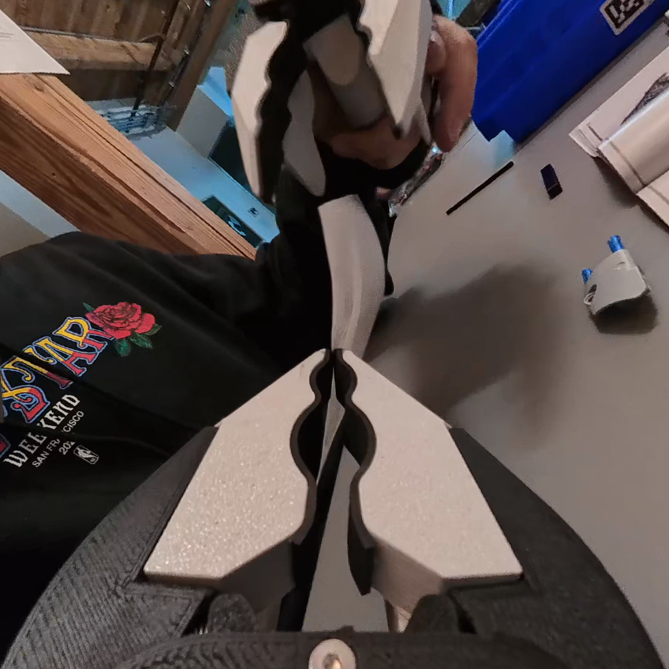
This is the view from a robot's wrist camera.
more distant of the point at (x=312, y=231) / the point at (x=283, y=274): point at (x=283, y=274)
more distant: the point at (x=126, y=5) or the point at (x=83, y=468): point at (x=126, y=5)
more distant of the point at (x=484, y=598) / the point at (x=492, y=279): point at (x=492, y=279)
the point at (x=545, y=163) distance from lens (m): 0.38
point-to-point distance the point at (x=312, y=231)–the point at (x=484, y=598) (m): 0.33
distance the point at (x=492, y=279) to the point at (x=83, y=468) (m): 0.32
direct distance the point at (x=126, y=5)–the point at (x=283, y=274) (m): 5.13
